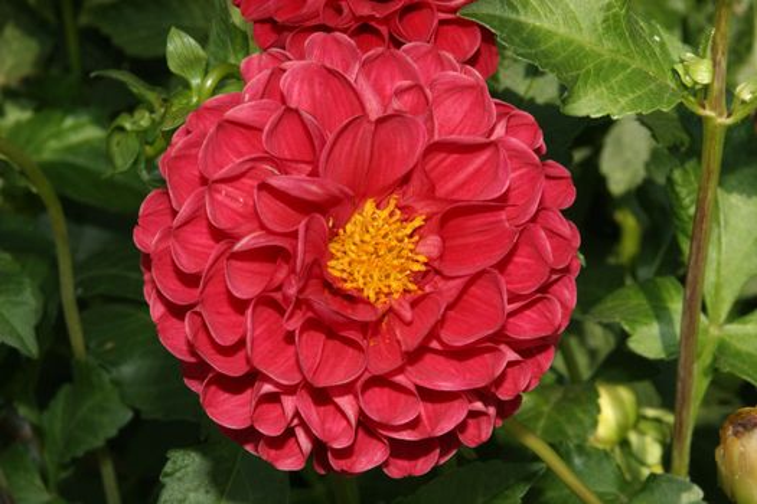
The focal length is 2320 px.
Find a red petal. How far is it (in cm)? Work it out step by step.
Pixel: (374, 153)
Opposite edges: (323, 176), (424, 130)
Span in pixels = √((424 − 323)² + (176 − 130)²) = 111 px
Actual span ≈ 2.4 cm
Depth = focal length × actual span / span in pixels = 2320 × 2.4 / 111 = 50.2 cm
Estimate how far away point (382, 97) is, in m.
0.520
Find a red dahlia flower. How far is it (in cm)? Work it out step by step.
Pixel: (359, 258)
Opposite edges: (264, 55), (450, 452)
Span in pixels = √((450 − 264)² + (452 − 55)²) = 438 px
Actual span ≈ 9.7 cm
Depth = focal length × actual span / span in pixels = 2320 × 9.7 / 438 = 51.4 cm
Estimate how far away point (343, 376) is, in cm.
50.7
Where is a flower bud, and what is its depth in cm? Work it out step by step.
Pixel: (614, 415)
Opposite edges: (607, 447), (622, 385)
Span in pixels = √((622 − 607)² + (447 − 385)²) = 64 px
Actual span ≈ 1.8 cm
Depth = focal length × actual span / span in pixels = 2320 × 1.8 / 64 = 65.2 cm
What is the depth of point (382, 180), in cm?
52.0
